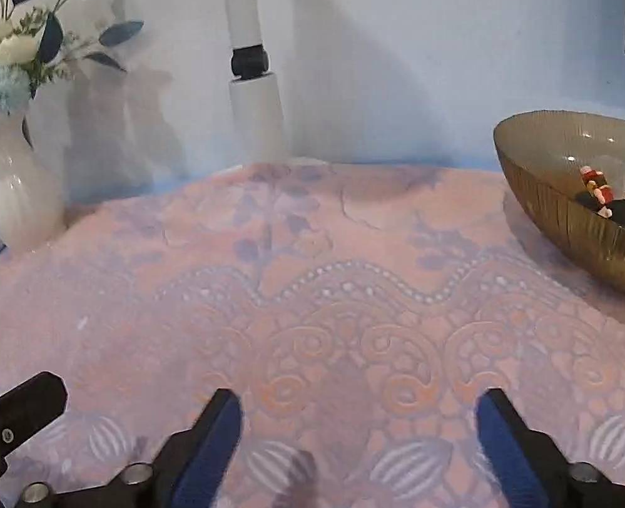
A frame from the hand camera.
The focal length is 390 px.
If I'm looking through this camera, how far away is pixel (x=82, y=416)? Reply in plain English.
The depth is 179 millimetres.
If I'm looking through this camera, how far away is pixel (x=358, y=252)? Reply in plain English.
The depth is 268 millimetres.
If I'm looking through this camera, how far away is pixel (x=224, y=49)? Reply in plain English.
The depth is 386 millimetres.
If I'm looking through this camera, how far away is pixel (x=88, y=69)? Reply in plain English.
The depth is 409 millimetres.
If I'm looking through this camera, how far away is pixel (x=605, y=213)? Reply in plain English.
The depth is 195 millimetres.
If I'm looking through this camera, how far away is pixel (x=280, y=165)? Reply in plain English.
The depth is 368 millimetres.
Work out how far pixel (x=108, y=228) is from the camera's viewpoint. Reply in plain English.
I'd say 361 millimetres.
